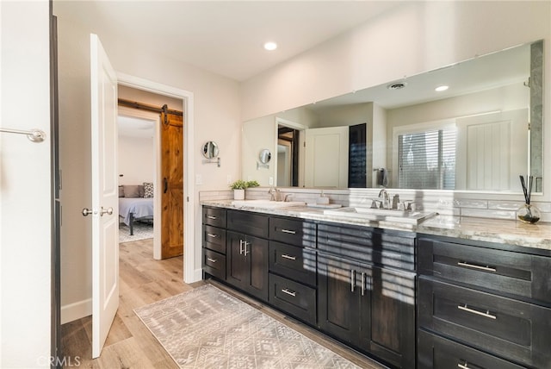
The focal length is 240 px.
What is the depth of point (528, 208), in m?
1.356
